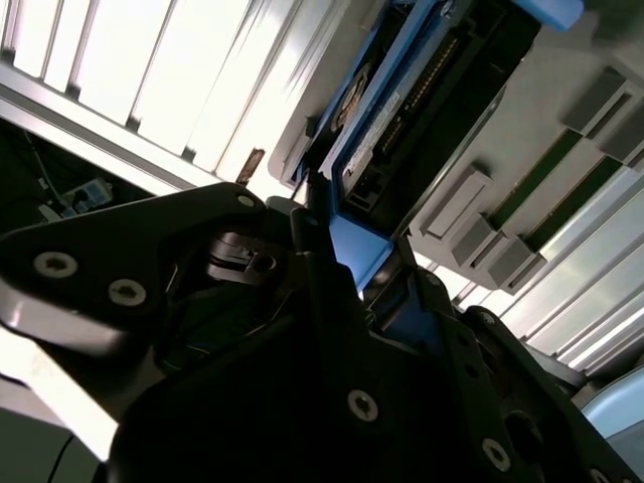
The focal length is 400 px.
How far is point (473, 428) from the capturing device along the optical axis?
68mm

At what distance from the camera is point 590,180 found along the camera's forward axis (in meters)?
0.266

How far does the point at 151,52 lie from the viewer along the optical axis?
23.9 centimetres

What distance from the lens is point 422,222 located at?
0.935 ft

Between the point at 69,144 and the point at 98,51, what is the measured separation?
6.6 cm

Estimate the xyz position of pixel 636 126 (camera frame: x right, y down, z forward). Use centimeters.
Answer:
(19.3, -6.9, 24.0)

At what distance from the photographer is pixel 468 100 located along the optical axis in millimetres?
112

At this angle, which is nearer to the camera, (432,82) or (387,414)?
(387,414)

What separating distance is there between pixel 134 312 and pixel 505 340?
0.093 m

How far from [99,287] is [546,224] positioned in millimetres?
295

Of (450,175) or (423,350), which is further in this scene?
(450,175)

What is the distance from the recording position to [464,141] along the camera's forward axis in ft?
0.378

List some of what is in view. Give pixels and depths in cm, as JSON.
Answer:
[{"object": "disk", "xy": [423, 91], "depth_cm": 11.5}]

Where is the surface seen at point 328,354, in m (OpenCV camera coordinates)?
(0.001, 0.020, 0.070)

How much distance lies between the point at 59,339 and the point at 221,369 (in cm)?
2.6

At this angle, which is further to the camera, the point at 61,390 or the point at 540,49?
the point at 540,49

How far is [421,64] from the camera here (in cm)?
11.5

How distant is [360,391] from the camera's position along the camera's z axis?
0.066 m
